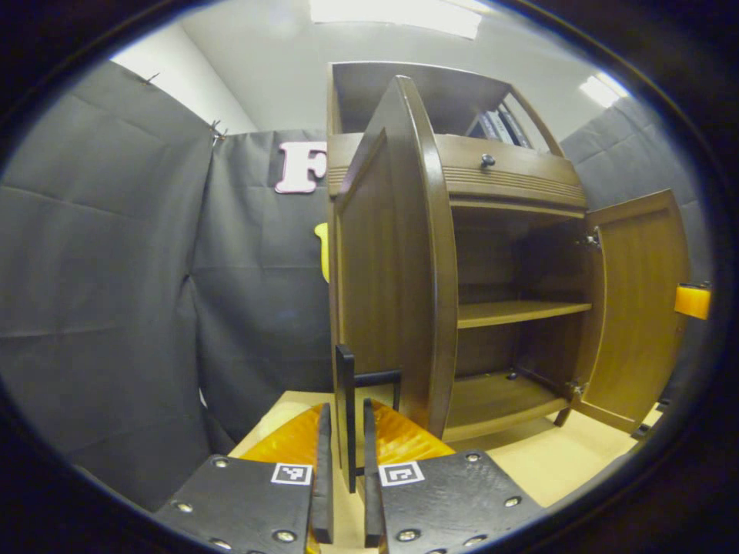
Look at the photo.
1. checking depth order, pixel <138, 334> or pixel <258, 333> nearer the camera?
pixel <138, 334>
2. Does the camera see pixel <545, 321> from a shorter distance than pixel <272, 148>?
yes
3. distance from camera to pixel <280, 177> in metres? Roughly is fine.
0.99 m
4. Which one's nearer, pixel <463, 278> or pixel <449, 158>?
pixel <449, 158>
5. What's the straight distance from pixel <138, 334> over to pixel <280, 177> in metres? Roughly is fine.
0.94 m
